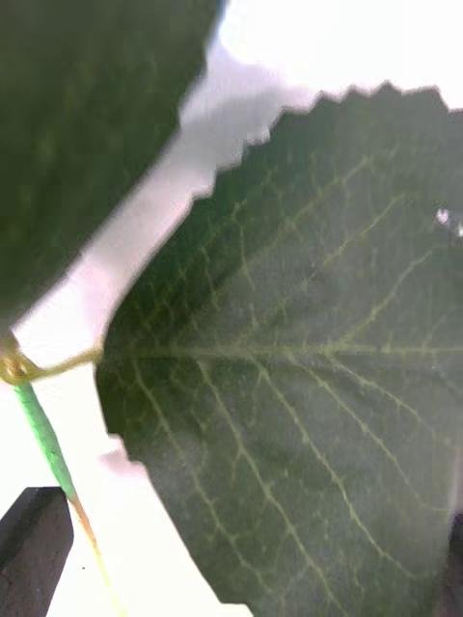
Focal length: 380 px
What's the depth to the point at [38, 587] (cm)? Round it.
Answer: Approximately 8 cm.
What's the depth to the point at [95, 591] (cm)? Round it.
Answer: Approximately 16 cm.
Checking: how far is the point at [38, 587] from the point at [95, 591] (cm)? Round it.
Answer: Approximately 9 cm.
